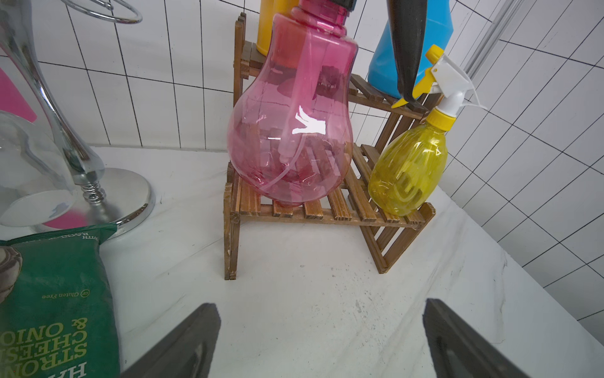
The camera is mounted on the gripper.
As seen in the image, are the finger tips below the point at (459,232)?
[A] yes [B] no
[A] yes
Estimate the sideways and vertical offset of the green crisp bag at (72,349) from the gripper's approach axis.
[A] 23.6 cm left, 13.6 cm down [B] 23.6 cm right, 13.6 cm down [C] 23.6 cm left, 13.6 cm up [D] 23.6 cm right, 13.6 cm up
[A] 23.6 cm left, 13.6 cm down
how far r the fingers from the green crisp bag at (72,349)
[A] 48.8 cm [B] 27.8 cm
[B] 27.8 cm
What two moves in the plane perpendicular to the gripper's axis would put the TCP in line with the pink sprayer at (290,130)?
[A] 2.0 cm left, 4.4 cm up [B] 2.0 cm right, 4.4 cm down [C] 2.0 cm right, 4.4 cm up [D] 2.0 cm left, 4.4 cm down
[A] 2.0 cm left, 4.4 cm up
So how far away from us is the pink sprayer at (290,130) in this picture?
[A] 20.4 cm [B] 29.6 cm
[A] 20.4 cm
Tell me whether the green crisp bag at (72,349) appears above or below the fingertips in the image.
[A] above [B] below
[B] below
